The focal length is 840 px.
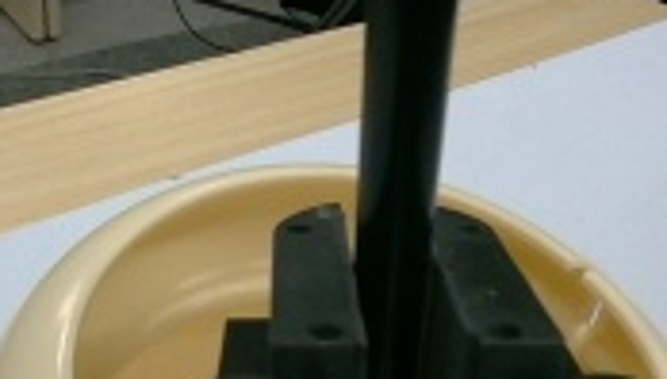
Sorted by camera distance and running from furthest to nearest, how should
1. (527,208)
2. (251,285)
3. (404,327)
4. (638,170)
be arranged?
1. (638,170)
2. (527,208)
3. (251,285)
4. (404,327)

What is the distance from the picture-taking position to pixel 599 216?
320mm

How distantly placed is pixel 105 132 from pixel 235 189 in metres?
0.23

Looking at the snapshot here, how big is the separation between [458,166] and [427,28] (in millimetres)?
254

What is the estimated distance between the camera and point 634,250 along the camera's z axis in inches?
12.03

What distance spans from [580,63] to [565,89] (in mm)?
32

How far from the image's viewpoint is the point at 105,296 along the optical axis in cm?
12.0

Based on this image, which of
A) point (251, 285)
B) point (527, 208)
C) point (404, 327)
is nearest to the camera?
point (404, 327)

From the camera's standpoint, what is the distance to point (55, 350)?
0.10 metres

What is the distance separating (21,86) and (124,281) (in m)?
1.53

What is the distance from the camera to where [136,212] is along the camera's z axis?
0.420 ft

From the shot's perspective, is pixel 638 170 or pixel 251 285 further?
pixel 638 170

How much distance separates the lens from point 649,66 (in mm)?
429

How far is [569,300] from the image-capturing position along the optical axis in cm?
11.5

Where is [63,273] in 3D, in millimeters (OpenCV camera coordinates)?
(-38, 12, 116)

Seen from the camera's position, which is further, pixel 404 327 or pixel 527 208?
pixel 527 208

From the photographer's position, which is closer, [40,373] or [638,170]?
[40,373]

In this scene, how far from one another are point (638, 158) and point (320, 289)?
0.30 metres

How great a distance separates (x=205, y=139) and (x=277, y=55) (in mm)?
90

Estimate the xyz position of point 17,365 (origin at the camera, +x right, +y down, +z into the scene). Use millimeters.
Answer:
(-40, 22, 103)

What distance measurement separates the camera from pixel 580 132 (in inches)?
14.42

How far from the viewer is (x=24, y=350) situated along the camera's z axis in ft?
0.34

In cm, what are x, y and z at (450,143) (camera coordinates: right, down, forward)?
(4.7, -1.8, 34.2)
